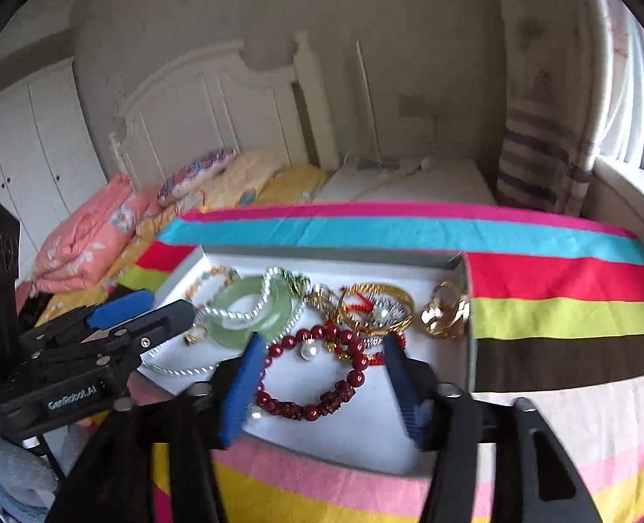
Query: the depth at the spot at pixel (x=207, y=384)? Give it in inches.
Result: 2.9 inches
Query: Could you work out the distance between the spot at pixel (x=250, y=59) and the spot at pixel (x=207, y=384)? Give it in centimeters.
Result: 119.3 centimeters
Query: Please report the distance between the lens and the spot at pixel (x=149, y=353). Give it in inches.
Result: 8.4 inches
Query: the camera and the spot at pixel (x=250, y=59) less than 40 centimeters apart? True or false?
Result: false
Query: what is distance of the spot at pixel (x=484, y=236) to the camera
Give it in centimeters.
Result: 26.2 centimeters
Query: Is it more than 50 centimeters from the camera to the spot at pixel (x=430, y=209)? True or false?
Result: false
